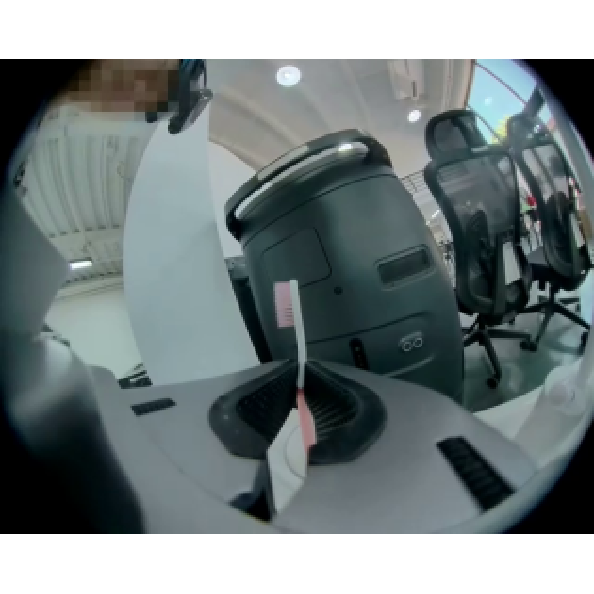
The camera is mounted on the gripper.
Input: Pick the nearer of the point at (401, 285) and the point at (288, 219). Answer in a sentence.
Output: The nearer to the camera, of the point at (401, 285) and the point at (288, 219), is the point at (401, 285).
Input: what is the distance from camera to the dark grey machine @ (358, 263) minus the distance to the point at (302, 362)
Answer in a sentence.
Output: The dark grey machine @ (358, 263) is farther from the camera than the point at (302, 362) by 16.3 cm.
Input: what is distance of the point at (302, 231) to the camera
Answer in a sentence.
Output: The camera sees the point at (302, 231) at a depth of 30.4 cm.
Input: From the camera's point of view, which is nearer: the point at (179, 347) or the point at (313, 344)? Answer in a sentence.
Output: Of the point at (179, 347) and the point at (313, 344), the lower depth value goes to the point at (179, 347).
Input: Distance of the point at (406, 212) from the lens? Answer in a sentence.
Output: Seen from the camera, the point at (406, 212) lies at a depth of 23.5 cm.
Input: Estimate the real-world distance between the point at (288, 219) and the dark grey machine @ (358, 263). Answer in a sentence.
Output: The point at (288, 219) and the dark grey machine @ (358, 263) sit about 19.1 cm from each other.
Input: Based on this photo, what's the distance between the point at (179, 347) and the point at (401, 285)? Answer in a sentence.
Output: Going straight from the point at (179, 347) to the point at (401, 285) covers 45.8 cm.
